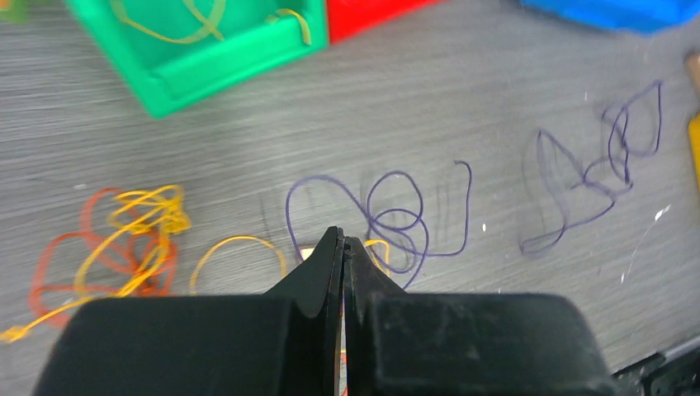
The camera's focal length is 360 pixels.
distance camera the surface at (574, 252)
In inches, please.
13.8 inches
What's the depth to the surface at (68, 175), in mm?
221 millimetres
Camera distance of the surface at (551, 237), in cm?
34.1 centimetres
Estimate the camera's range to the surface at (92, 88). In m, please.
0.224 metres
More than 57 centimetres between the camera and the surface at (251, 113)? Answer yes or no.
No
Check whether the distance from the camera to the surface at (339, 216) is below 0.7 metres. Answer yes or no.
Yes
